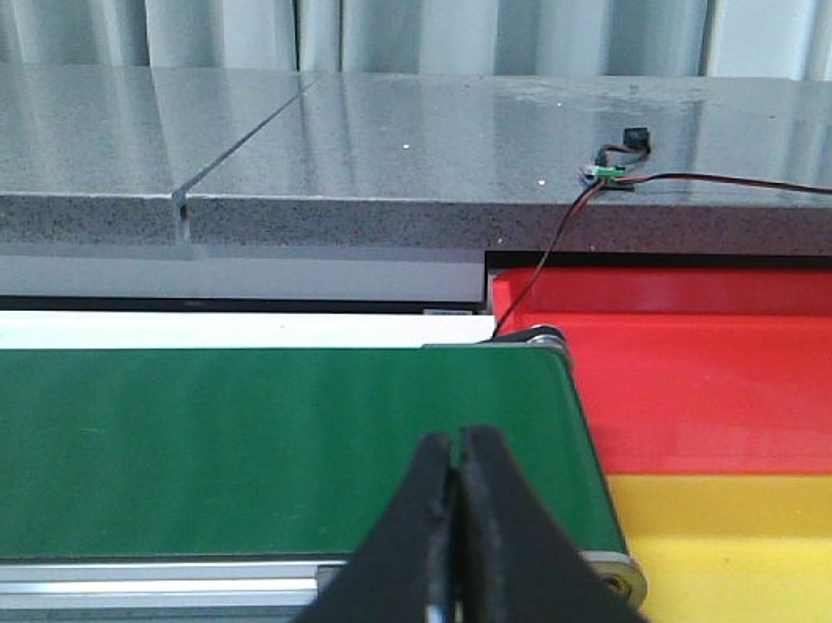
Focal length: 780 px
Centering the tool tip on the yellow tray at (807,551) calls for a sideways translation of 16 centimetres right.
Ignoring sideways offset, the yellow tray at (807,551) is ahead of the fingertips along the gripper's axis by 20 centimetres.
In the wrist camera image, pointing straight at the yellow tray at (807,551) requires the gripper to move down.
